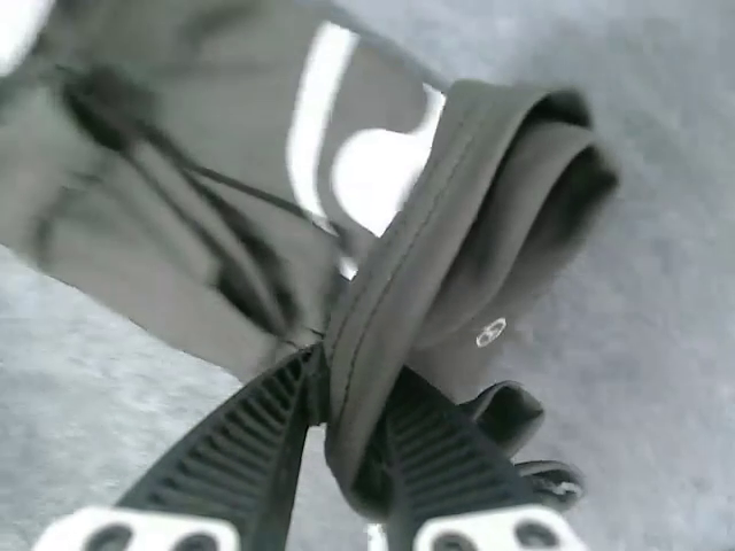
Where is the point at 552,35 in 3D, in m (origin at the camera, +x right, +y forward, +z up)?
(0.060, 0.179, 0.083)

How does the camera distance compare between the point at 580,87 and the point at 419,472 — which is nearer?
the point at 419,472

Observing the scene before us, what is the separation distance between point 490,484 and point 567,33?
15.7cm

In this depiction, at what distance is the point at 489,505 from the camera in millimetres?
82

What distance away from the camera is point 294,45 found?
17.4 cm

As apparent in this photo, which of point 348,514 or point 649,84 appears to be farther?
point 348,514

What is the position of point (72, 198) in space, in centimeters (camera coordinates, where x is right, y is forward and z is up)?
(-10.8, 18.4, 2.8)

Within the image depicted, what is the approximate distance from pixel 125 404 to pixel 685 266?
239 mm

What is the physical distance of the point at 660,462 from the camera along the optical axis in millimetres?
237

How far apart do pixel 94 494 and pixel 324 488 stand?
106 millimetres

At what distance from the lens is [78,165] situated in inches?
7.12

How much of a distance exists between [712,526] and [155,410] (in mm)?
268

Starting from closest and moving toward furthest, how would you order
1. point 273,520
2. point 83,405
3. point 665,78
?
point 273,520 < point 665,78 < point 83,405

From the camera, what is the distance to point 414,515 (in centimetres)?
8.0

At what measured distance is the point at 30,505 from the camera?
0.242 m

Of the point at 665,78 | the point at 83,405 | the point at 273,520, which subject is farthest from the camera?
the point at 83,405

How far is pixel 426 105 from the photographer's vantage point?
0.177 meters

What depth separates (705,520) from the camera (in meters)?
0.250

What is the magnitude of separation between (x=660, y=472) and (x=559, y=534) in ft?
0.666

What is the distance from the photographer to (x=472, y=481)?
0.087 m

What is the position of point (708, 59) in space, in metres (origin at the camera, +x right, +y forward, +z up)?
(0.116, 0.182, 0.076)

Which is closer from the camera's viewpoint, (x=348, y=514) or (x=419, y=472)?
(x=419, y=472)

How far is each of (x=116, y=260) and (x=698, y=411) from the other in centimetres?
24.7
